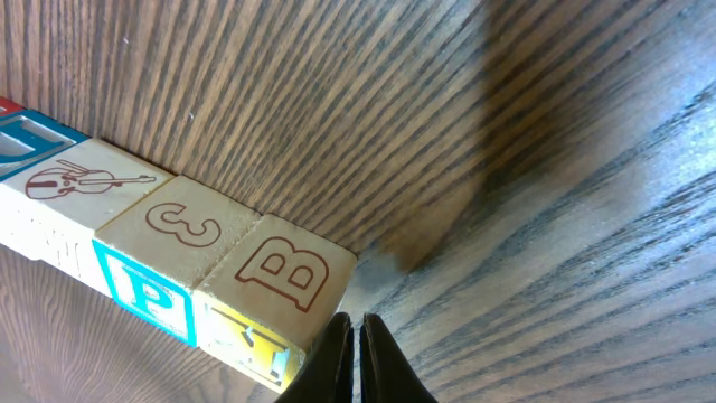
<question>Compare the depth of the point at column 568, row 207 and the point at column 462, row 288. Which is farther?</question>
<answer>the point at column 462, row 288</answer>
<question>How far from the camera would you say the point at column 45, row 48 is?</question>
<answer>0.100 m</answer>
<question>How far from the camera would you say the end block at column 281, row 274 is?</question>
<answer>0.089 m</answer>
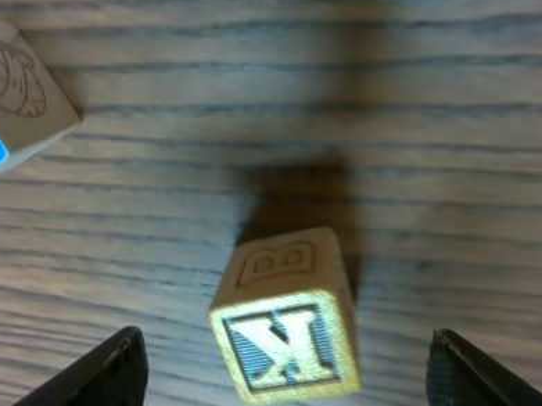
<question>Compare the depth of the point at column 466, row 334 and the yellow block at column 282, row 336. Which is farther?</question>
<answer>the point at column 466, row 334</answer>
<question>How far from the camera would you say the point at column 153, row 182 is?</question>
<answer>0.124 m</answer>
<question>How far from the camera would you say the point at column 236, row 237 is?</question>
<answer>0.128 m</answer>
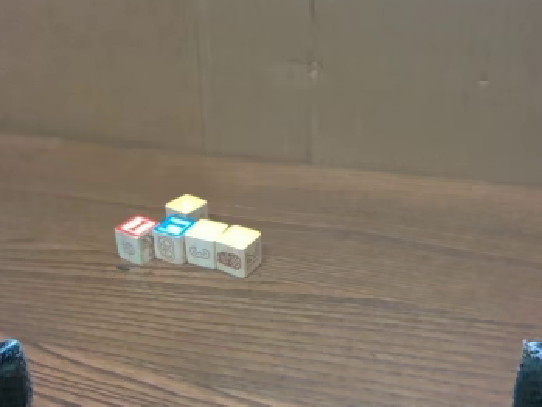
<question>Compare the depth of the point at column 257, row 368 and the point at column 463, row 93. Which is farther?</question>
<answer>the point at column 463, row 93</answer>
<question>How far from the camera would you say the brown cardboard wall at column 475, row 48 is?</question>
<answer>0.530 m</answer>
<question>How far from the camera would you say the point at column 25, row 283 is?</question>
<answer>0.432 m</answer>
